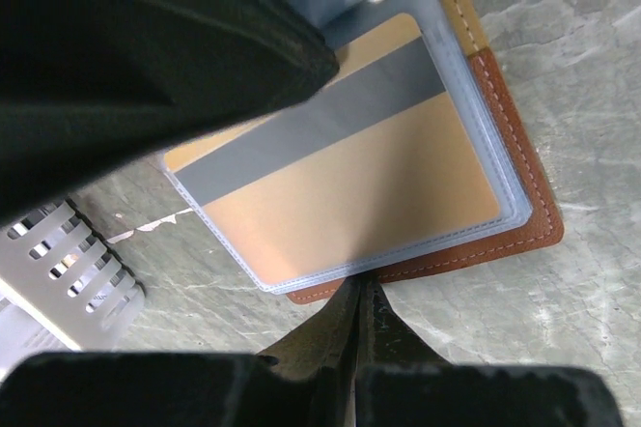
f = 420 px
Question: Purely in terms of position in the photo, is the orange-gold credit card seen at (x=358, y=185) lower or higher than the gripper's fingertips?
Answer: higher

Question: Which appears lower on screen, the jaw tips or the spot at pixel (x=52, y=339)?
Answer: the spot at pixel (x=52, y=339)

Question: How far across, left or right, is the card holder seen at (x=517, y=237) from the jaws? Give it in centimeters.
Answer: 4.5 to the right

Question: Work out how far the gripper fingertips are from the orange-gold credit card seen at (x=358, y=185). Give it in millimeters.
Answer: 48

